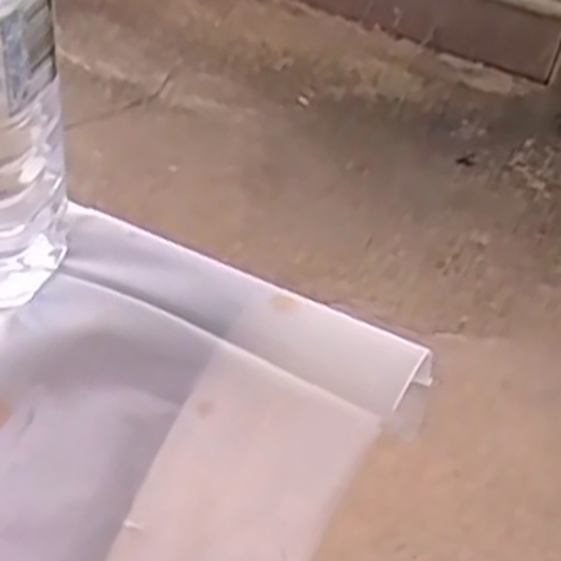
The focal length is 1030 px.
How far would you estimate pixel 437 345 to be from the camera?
125.6cm

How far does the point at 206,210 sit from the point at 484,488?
1.747 feet

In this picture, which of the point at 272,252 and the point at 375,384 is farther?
the point at 272,252

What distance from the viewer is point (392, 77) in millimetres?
1675

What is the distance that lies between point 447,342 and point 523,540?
0.286m

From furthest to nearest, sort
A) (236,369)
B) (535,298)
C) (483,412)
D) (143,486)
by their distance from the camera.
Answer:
(535,298)
(483,412)
(236,369)
(143,486)

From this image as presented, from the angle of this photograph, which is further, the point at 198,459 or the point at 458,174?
the point at 458,174

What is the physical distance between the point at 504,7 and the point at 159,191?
0.617 metres

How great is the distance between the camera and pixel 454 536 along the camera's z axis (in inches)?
40.43

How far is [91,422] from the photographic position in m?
0.417

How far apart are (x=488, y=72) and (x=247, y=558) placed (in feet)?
4.567

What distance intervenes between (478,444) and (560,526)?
11.9cm

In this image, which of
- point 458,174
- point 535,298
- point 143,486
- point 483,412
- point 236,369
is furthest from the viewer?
point 458,174

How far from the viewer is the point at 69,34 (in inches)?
66.81

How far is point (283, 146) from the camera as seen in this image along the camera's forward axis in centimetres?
147.6

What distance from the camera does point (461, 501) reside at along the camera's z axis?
3.485ft

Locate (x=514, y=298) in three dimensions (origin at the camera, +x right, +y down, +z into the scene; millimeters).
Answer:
(289, 24, 1334)

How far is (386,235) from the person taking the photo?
53.75 inches

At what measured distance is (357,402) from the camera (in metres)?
0.443

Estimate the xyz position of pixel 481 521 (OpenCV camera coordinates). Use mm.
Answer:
(197, 239, 1045)

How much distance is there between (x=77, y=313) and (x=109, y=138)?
105.2 centimetres

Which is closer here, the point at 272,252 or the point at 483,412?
the point at 483,412

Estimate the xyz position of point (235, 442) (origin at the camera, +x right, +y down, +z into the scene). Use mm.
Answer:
(-18, 67, 421)
